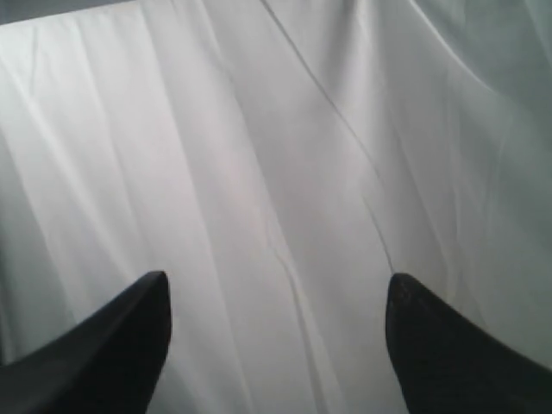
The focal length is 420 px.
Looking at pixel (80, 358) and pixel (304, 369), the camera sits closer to pixel (80, 358).
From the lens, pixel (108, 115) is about 741 mm away.
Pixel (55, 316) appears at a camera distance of 749 mm.
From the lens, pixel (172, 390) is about 730 mm away.
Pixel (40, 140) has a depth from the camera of 745 mm.
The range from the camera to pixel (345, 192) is 737 mm.
